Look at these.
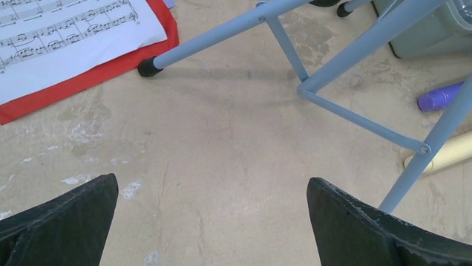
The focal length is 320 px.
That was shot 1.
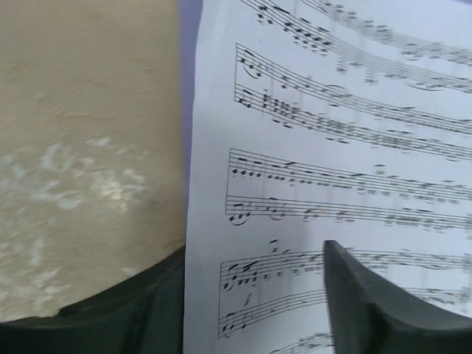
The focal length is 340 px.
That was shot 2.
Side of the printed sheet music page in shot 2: right.
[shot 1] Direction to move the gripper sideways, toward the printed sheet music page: left.
